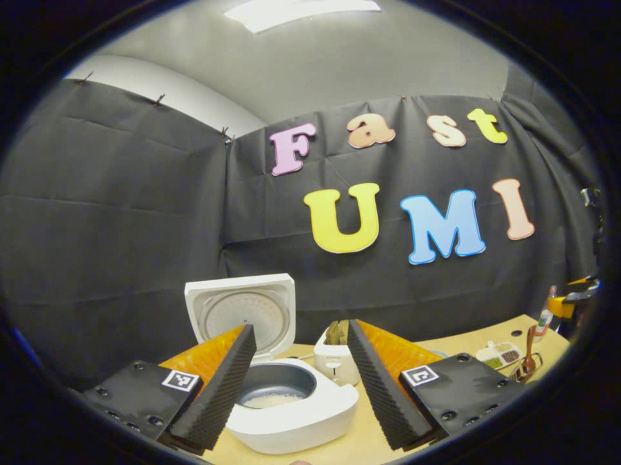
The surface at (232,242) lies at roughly 113.9 centimeters from the camera.
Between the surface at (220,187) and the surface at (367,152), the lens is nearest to the surface at (367,152).
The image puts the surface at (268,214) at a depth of 107.9 centimeters.
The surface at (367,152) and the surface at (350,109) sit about 36.9 centimeters from each other.
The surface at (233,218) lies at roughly 117.3 centimeters from the camera.
